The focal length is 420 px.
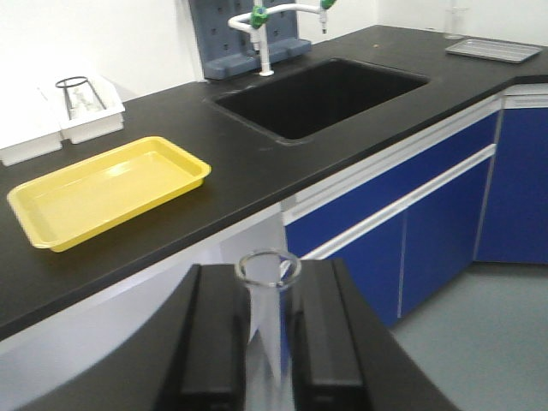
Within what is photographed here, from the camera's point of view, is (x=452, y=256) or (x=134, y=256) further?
(x=452, y=256)

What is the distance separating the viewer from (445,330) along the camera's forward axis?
4.487 feet

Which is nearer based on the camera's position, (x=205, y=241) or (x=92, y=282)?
(x=92, y=282)

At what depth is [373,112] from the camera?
102.4 cm

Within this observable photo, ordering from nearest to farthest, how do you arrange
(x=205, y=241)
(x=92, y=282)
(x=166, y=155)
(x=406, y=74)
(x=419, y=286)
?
(x=92, y=282), (x=205, y=241), (x=166, y=155), (x=406, y=74), (x=419, y=286)

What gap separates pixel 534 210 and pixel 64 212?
134.3cm

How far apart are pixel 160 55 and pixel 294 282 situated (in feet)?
4.289

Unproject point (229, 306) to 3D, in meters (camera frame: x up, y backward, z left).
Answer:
(-0.030, -0.106, 0.009)

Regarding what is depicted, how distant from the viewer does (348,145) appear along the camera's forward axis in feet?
2.947

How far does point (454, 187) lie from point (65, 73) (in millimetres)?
1135

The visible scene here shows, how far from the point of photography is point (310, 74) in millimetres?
1390

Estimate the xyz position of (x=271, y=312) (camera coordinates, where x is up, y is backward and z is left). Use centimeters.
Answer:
(-3.1, -10.4, -0.2)

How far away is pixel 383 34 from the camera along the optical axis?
160.5cm

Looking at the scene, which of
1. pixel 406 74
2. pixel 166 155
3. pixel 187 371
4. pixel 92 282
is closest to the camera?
pixel 187 371

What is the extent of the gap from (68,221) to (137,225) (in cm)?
13.8

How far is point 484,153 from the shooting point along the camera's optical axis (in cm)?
124.9

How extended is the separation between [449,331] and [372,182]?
0.700 meters

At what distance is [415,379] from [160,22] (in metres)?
1.339

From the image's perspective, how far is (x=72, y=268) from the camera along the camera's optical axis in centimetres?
65.2

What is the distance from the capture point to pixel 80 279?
0.628 meters

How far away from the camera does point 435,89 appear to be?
110.6cm

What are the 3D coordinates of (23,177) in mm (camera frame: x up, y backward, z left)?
(20, -928, 529)

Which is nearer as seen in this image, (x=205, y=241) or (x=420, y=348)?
(x=205, y=241)
